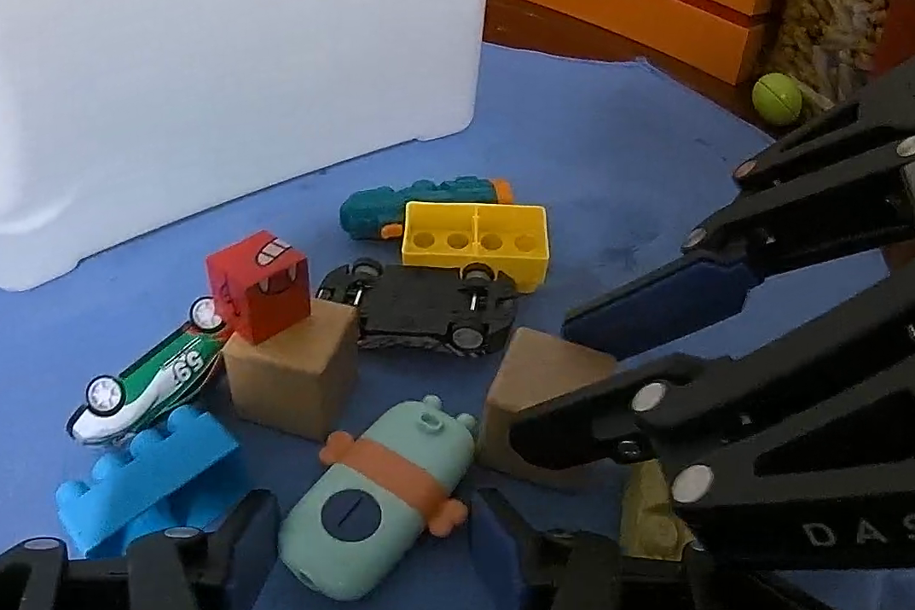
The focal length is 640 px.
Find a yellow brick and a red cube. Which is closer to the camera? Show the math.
Yellow brick: pixel (477, 241), depth ~ 20.8 cm
Red cube: pixel (259, 288), depth ~ 16.0 cm
Comparison: 16.0 < 20.8
Answer: red cube
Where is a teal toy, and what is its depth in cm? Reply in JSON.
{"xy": [425, 199], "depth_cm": 23.0}
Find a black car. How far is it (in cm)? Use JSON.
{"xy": [425, 310], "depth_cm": 19.8}
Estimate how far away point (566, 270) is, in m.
0.229
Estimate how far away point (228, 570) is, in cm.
10.5
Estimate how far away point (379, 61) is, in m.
0.243
